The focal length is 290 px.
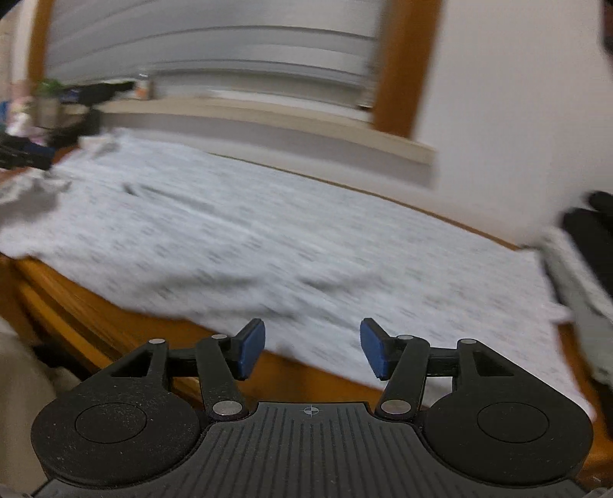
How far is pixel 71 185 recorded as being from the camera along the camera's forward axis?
1.057 ft

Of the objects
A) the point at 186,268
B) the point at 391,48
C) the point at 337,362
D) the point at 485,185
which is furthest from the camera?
the point at 485,185

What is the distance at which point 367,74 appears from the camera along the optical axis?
446 millimetres

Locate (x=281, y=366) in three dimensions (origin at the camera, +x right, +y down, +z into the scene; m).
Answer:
(-0.023, 0.077, 0.192)

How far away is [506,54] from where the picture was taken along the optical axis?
30.2cm

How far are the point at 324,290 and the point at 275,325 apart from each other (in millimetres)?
61

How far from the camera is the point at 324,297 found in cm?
25.2

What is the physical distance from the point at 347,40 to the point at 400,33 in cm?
13.0

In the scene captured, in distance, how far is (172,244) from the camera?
270 millimetres

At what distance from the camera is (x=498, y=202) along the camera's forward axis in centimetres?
44.0

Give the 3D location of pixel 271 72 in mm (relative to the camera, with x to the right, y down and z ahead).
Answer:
(-88, -382, 499)

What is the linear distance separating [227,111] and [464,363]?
53.0 cm

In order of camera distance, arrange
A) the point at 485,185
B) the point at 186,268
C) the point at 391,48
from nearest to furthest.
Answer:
the point at 186,268 → the point at 391,48 → the point at 485,185

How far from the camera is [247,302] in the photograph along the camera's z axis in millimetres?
228

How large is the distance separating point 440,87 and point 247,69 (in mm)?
391

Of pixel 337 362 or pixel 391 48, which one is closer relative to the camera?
pixel 337 362

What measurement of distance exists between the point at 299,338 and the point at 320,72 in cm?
50.2

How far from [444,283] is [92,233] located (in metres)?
0.413

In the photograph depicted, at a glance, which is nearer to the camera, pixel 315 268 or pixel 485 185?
pixel 315 268

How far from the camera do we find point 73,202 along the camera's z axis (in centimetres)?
29.1

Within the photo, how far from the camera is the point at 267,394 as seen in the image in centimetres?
17.2

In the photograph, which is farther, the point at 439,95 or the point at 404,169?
the point at 404,169

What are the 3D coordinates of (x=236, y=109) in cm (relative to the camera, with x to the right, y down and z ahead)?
(-14.0, -26.7, 45.4)
